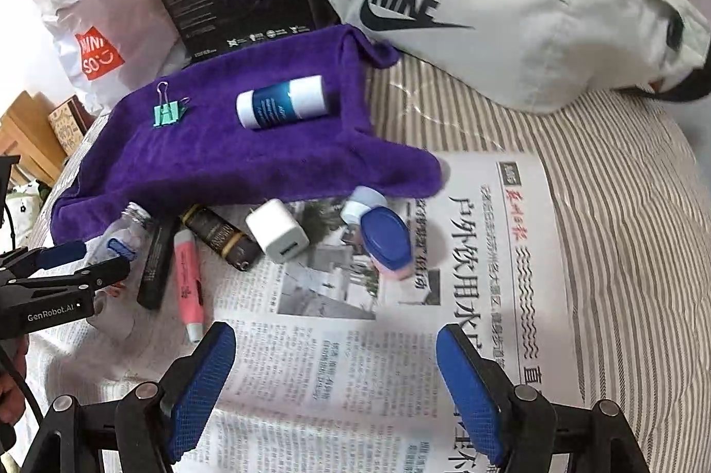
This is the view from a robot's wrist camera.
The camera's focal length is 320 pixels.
Q: how long is the thing, the white charger near (273, 226)
A: 0.038 meters.
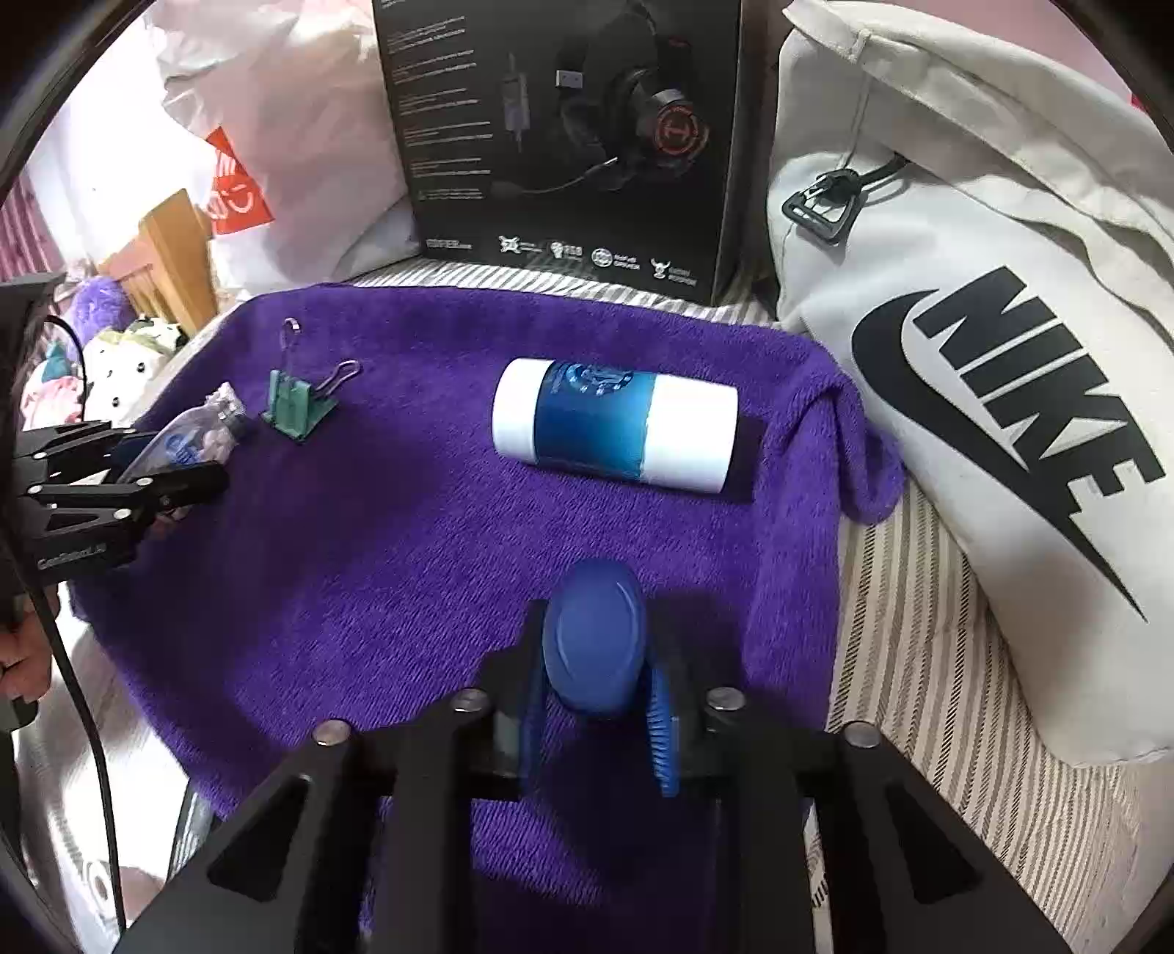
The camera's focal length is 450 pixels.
Q: how long is the thing, the small white bottle near (633, 425)
A: 0.073 meters.
